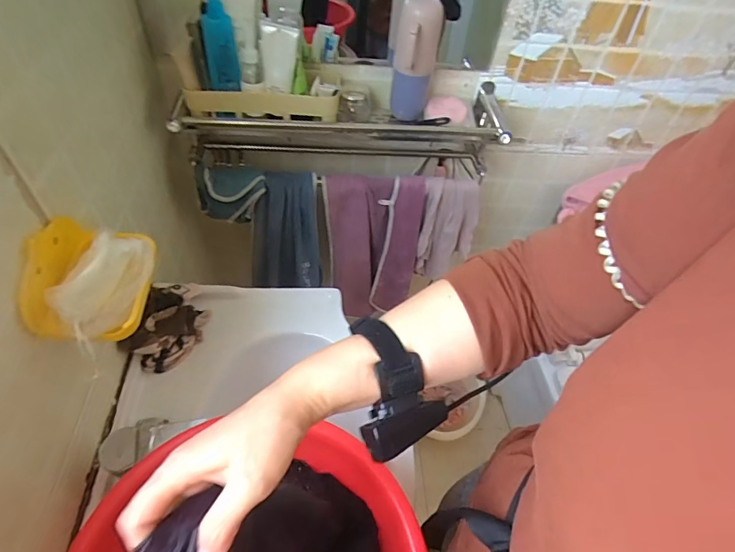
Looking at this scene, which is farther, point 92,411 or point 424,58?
point 424,58

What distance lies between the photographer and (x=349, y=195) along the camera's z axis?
2.725 feet

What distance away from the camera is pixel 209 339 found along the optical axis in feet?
2.237

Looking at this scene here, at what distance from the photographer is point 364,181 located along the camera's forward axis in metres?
0.816

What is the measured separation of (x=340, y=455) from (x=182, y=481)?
27.0 cm

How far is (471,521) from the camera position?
1.167ft

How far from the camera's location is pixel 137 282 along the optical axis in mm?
474

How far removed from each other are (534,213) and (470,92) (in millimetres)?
367

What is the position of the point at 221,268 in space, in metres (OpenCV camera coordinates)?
(-0.360, -0.019, 1.057)

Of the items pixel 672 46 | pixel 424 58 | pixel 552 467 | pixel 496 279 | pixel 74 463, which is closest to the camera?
pixel 552 467

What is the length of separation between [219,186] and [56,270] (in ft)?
1.237

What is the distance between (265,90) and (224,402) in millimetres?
507

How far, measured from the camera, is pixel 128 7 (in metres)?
0.642

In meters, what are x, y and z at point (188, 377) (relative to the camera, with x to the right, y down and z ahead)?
(-0.277, 0.157, 0.661)

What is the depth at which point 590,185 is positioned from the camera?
3.052ft

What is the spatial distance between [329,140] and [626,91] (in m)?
0.586

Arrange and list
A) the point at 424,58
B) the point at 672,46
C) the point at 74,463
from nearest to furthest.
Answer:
the point at 74,463 → the point at 424,58 → the point at 672,46

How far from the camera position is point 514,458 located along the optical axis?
15.88 inches

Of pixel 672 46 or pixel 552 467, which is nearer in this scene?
pixel 552 467

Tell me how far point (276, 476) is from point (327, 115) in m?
0.610

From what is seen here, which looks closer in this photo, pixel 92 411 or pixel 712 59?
pixel 92 411

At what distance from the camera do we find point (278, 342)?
0.708 meters

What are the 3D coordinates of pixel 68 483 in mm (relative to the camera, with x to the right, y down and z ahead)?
(-334, 231, 478)
